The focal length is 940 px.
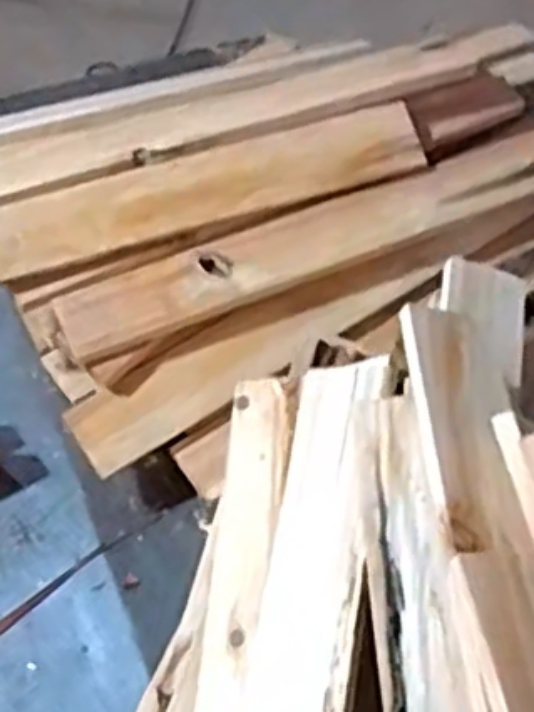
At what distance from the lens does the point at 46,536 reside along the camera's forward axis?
0.805 metres

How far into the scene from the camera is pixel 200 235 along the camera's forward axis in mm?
863

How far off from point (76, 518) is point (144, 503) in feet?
0.204

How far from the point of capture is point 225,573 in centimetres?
68.4

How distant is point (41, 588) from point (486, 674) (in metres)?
0.388

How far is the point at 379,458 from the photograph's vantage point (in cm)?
64.5

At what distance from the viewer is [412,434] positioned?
0.647 meters

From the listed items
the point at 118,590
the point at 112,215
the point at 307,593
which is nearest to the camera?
the point at 307,593

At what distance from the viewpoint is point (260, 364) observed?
2.787 ft

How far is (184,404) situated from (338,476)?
205 millimetres

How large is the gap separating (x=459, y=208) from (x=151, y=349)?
1.019 feet

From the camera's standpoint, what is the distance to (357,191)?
891 millimetres

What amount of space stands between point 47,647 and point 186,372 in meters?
0.261

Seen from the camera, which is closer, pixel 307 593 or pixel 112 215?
pixel 307 593

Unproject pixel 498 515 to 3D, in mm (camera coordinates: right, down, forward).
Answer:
(146, 102, 609)

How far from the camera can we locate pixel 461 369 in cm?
66.7

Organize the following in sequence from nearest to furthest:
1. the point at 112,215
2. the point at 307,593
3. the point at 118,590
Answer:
1. the point at 307,593
2. the point at 118,590
3. the point at 112,215

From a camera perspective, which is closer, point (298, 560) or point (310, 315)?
point (298, 560)

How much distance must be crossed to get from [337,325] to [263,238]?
0.103m

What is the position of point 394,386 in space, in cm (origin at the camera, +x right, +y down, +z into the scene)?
(9.1, 2.3, 69.6)

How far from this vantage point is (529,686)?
54.2cm

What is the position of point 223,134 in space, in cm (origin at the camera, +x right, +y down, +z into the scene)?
(-4.2, -20.6, 90.5)

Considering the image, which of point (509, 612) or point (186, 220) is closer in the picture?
point (509, 612)
